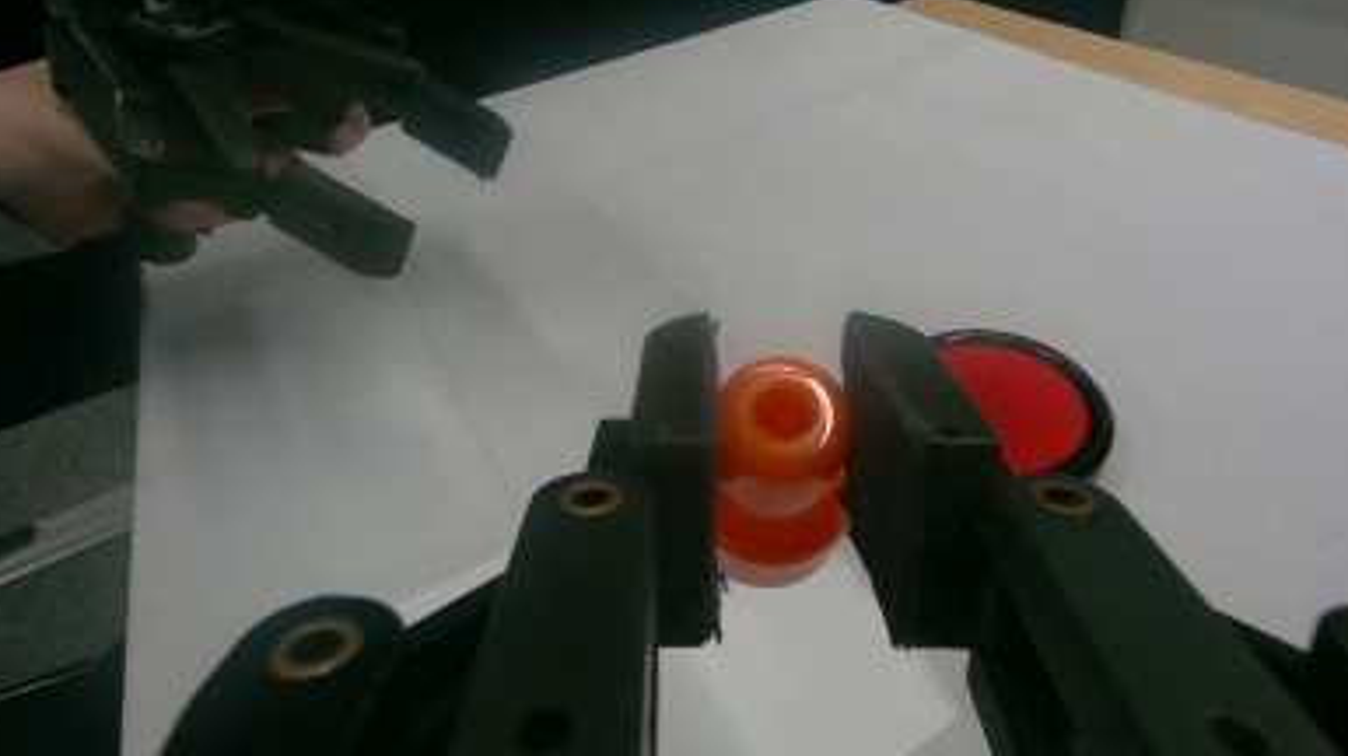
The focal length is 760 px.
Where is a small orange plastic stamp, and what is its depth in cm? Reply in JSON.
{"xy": [782, 404], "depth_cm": 9.7}
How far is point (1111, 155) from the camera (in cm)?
35.8
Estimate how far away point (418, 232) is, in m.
0.367
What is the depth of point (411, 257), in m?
0.351
